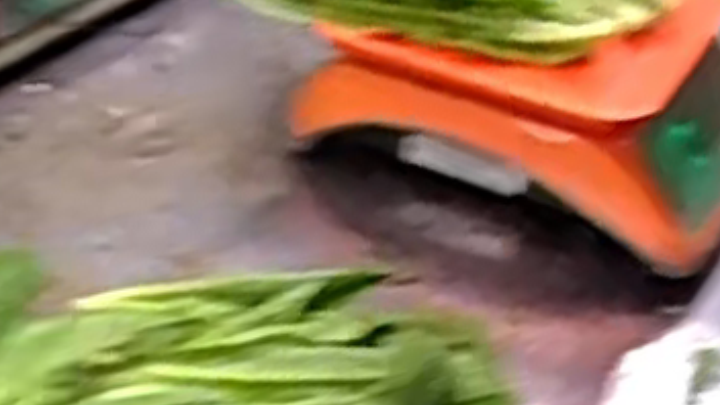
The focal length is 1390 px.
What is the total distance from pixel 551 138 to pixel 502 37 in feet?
0.223

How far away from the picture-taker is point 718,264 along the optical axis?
87.8cm

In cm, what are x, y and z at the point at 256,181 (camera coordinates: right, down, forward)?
(-6.9, -1.4, 93.1)

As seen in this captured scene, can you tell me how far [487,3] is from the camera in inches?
33.28

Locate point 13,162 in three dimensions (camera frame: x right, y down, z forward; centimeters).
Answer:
(-22.3, -2.6, 90.5)

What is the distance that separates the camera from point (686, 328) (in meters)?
0.827

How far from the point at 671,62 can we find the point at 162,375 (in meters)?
0.368

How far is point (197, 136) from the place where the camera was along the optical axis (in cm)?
95.7

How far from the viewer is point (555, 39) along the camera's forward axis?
0.841m

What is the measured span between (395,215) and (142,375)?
27.5 cm

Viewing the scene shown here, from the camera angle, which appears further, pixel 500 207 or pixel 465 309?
pixel 500 207

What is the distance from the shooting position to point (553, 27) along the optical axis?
84.2cm

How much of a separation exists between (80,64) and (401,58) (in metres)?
0.289

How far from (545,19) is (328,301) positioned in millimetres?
229

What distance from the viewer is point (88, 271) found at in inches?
32.81

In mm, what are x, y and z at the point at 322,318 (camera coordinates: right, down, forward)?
(-20, 61, 742)

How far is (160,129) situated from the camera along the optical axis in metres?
0.964

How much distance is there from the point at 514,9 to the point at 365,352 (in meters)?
0.249

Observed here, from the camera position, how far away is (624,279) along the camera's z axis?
861 mm
